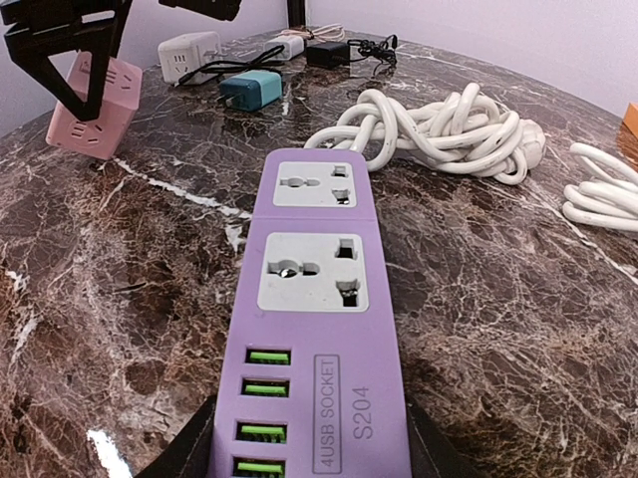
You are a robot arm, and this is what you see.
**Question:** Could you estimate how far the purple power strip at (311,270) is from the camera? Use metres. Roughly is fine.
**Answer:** Approx. 0.12 m.

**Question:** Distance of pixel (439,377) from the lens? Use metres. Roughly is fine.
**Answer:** Approx. 0.11 m.

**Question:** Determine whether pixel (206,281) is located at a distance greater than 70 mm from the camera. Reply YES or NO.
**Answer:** YES.

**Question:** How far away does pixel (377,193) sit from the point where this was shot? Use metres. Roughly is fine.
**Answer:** Approx. 0.19 m.

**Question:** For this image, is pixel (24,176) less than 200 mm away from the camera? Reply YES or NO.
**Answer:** NO.

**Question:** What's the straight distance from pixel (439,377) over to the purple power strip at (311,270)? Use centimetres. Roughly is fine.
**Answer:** Approx. 6 cm.

